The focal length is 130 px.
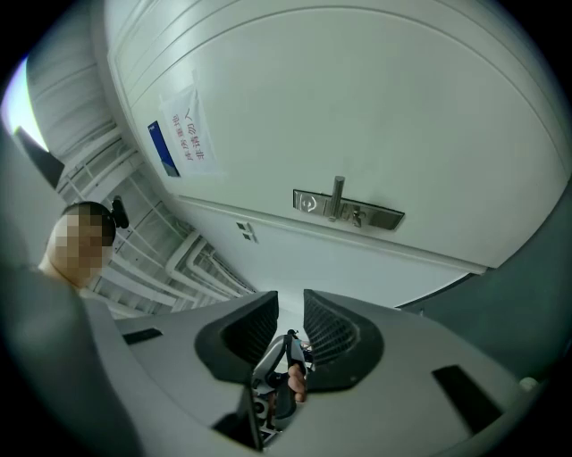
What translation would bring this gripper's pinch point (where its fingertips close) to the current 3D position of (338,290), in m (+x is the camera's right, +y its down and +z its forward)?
(0.501, 0.571, 1.092)

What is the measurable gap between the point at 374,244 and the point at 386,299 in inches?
38.45

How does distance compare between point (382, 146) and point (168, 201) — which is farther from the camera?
point (168, 201)

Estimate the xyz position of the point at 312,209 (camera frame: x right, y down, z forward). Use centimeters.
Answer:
(8.7, -5.9, 46.3)

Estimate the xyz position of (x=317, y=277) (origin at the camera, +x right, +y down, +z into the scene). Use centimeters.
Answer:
(25.7, 43.1, 109.2)

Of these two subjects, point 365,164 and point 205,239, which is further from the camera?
point 205,239

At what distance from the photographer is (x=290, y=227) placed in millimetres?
676

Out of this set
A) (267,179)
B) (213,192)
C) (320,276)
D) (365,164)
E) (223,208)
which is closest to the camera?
(365,164)

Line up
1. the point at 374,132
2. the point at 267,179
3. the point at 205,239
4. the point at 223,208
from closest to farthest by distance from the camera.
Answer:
the point at 374,132 → the point at 267,179 → the point at 223,208 → the point at 205,239

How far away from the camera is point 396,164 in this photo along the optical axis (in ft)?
0.882

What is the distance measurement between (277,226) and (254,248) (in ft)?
1.522

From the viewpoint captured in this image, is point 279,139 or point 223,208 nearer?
point 279,139

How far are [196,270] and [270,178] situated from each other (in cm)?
165.6

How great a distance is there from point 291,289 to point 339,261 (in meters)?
1.114

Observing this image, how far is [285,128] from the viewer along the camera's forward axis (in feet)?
1.014

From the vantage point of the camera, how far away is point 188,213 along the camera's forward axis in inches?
44.03

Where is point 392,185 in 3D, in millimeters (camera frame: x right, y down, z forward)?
(289, -113, 309)

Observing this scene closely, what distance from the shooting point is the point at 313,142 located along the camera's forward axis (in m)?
0.313

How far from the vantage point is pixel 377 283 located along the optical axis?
2.839 feet

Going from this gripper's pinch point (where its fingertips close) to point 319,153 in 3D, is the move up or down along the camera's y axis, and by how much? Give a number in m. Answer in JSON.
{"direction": "up", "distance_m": 0.247}

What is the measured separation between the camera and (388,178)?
0.303 m

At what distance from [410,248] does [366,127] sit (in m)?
0.568

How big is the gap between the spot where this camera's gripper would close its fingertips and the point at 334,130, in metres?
0.347

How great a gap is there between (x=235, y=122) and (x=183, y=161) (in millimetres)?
387

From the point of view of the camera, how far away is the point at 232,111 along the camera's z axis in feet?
0.999

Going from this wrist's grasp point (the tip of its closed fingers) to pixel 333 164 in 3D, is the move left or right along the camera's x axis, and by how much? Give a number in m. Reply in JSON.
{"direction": "right", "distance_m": 0.133}

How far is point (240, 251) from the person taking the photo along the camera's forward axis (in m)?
1.271
